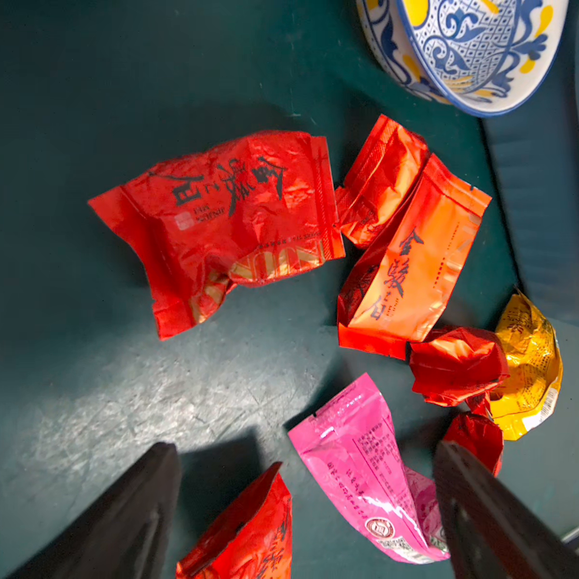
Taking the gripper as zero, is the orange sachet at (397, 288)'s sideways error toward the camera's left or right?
right
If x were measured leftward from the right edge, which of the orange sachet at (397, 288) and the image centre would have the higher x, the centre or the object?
the centre
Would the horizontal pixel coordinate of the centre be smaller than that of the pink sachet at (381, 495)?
yes
